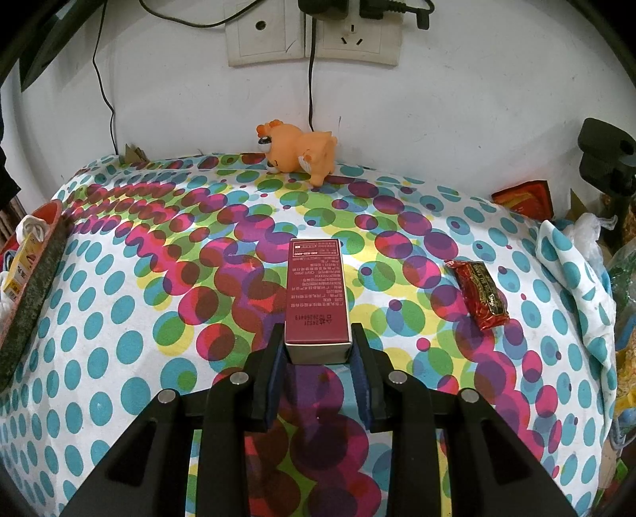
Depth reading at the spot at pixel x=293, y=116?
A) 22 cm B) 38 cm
A) 22 cm

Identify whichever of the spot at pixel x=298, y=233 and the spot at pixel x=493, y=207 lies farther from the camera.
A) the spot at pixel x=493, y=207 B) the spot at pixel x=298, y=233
A) the spot at pixel x=493, y=207

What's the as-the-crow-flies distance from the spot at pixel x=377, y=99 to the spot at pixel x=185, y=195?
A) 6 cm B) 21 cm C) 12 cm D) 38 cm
B) 21 cm

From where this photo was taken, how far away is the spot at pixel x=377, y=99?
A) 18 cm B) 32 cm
A) 18 cm

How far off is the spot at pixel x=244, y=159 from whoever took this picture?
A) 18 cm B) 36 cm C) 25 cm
C) 25 cm

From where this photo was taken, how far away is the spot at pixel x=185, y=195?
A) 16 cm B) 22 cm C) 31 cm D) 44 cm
B) 22 cm

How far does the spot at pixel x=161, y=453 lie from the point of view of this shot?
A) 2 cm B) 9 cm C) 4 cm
C) 4 cm

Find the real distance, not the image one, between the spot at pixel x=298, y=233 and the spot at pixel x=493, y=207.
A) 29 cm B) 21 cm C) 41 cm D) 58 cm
B) 21 cm

